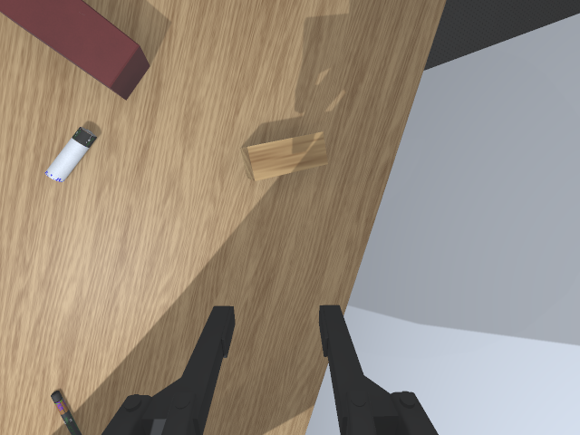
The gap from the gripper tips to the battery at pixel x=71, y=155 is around 233 mm.
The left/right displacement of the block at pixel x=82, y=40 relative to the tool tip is 138 mm to the left.
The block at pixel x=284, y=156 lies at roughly 267 mm from the camera.
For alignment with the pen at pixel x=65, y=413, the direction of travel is left.
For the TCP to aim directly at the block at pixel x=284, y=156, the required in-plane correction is 2 mm to the right and 49 mm up.
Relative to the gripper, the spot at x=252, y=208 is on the left.
